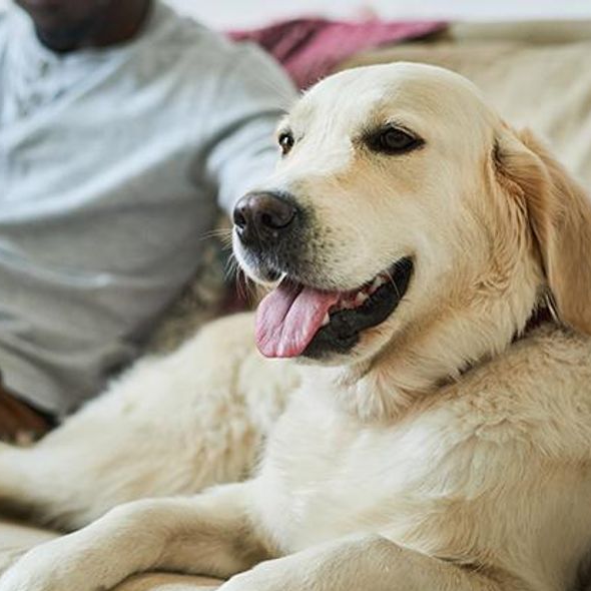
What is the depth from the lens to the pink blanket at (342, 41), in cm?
225.6
